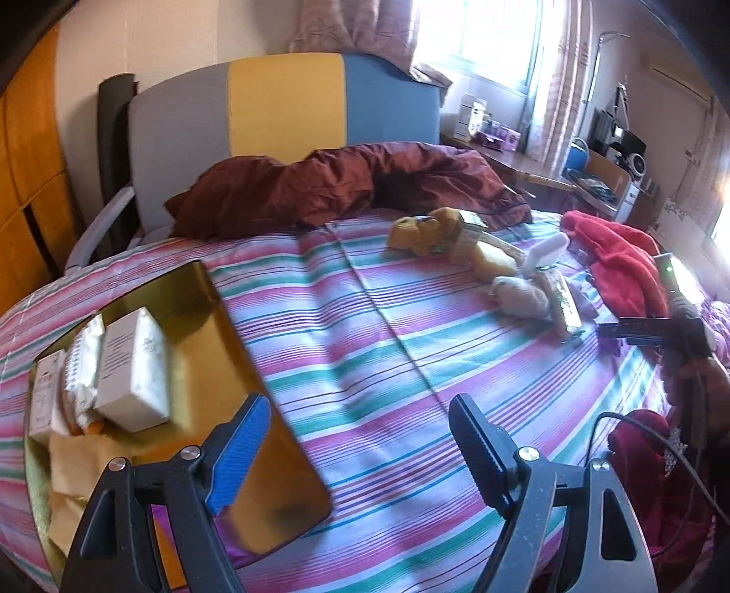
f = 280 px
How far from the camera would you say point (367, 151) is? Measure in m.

Around 0.381 metres

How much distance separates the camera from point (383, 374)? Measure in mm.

Around 244 millimetres

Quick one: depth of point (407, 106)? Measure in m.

Around 0.778 metres

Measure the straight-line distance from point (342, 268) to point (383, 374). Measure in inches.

Around 6.0 inches

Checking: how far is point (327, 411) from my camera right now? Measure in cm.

Around 22.3 centimetres

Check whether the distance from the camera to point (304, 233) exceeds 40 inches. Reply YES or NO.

NO

